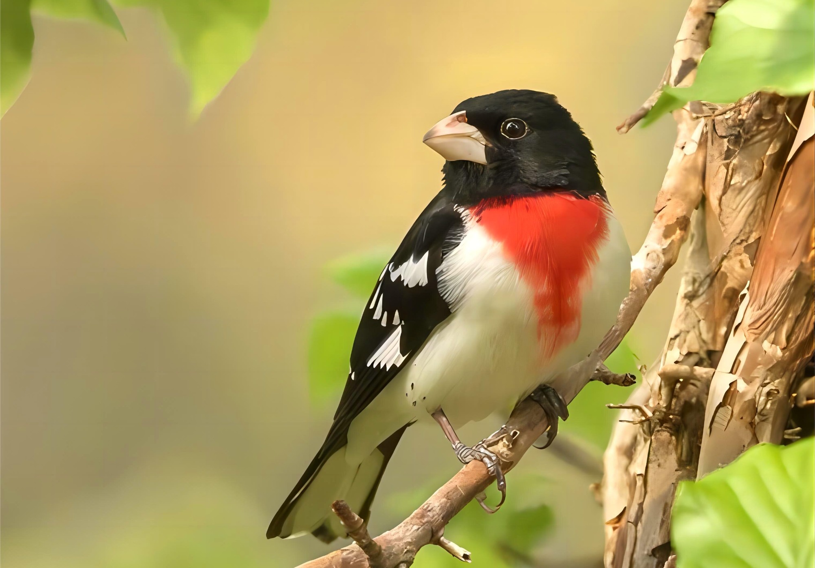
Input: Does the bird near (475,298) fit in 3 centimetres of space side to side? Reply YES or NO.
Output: NO
